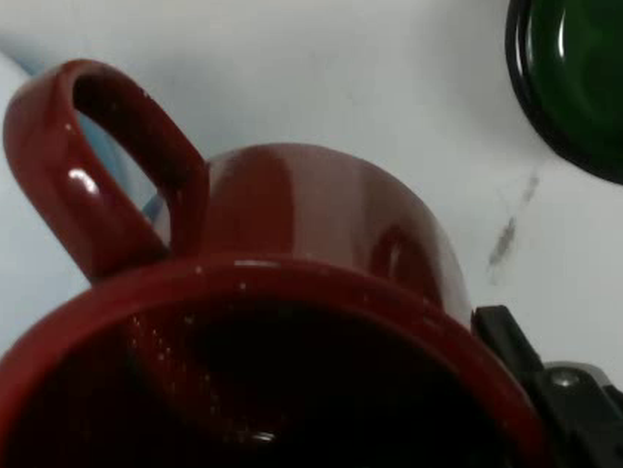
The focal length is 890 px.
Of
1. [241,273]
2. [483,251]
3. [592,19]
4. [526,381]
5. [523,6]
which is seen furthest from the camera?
[483,251]

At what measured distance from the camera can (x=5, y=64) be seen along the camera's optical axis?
35.3 cm

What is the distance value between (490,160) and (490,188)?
0.037 ft

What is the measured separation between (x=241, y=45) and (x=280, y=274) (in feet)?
0.869

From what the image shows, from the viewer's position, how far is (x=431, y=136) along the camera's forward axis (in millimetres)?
359

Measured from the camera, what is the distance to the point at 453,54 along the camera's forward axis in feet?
1.149

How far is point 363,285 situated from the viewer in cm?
12.6

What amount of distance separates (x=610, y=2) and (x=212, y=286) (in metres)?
0.253

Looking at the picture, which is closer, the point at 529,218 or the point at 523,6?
the point at 523,6

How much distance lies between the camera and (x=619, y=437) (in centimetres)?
12.0

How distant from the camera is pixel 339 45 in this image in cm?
36.2

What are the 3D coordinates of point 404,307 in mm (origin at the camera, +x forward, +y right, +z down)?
(126, 13, 10)

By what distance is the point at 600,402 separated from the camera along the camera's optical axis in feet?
0.450

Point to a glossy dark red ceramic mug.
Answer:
(298, 387)

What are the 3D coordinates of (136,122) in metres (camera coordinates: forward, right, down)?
(0.184, -0.036, -0.023)

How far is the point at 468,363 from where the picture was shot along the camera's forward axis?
12.8 cm

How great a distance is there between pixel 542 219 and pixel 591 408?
0.227 meters

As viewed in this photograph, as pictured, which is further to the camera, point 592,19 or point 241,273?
point 592,19
